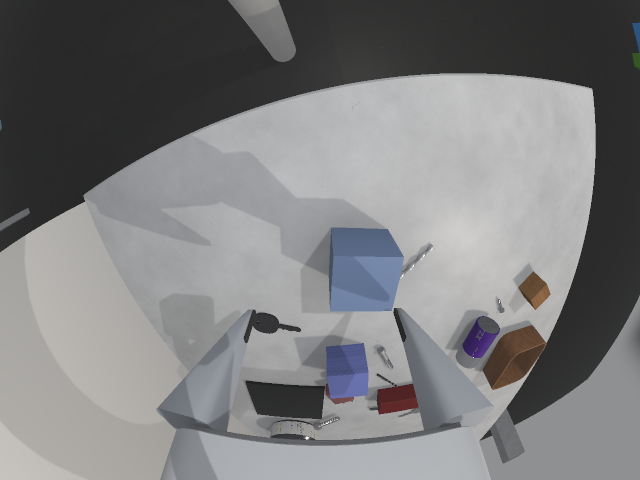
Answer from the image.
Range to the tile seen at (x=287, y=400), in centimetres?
31.2 cm
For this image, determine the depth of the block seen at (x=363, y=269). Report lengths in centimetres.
16.1 cm
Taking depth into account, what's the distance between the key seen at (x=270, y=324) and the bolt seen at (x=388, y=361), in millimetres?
145 mm
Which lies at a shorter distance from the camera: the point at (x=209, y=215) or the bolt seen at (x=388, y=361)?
The point at (x=209, y=215)
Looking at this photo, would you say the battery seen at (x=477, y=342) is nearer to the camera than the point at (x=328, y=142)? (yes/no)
No
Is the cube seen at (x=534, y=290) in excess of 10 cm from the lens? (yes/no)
Yes
